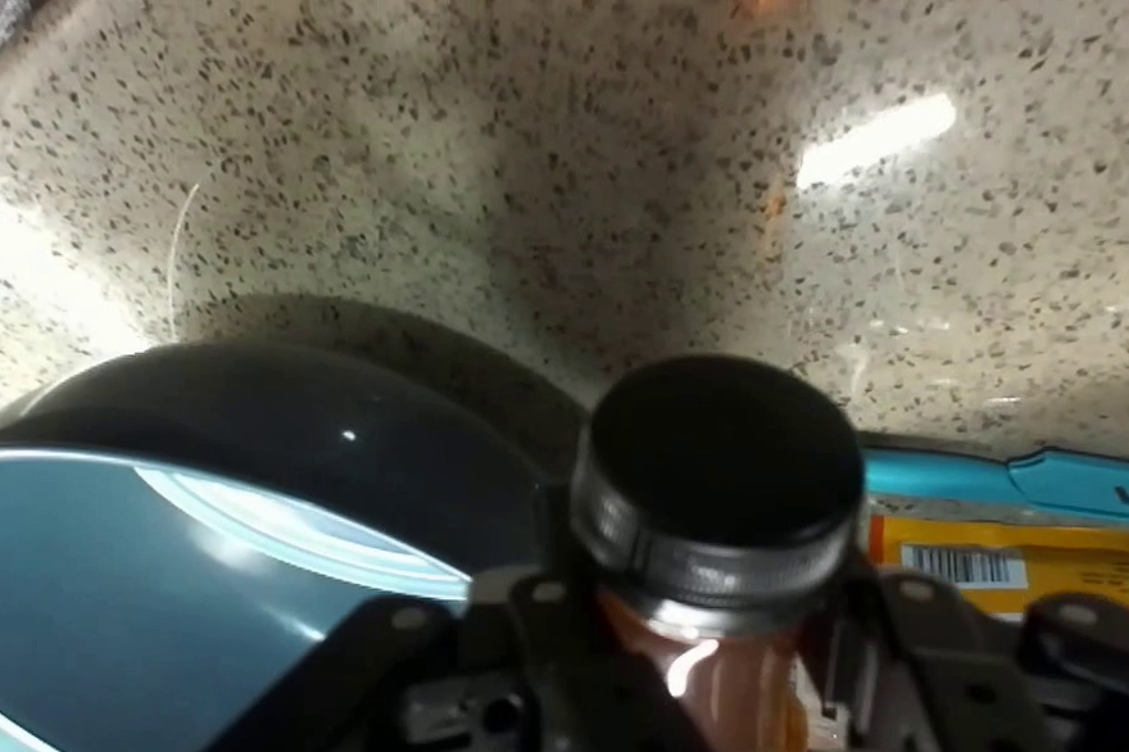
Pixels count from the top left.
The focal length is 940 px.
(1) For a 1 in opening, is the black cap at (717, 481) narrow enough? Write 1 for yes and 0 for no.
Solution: 0
